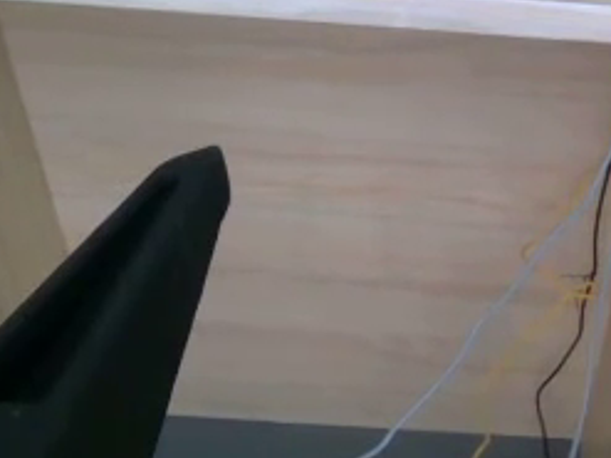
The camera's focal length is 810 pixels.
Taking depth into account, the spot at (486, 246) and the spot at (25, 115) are 584 millimeters apart.
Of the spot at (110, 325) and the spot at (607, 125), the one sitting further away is the spot at (607, 125).
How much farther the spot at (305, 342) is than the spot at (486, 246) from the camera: 193 millimeters.
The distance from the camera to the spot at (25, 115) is 1057 millimeters.
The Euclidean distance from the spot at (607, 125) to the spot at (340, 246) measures 388 millimeters.
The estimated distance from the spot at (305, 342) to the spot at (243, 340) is 93 millimeters.
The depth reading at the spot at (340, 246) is 1087 millimeters.
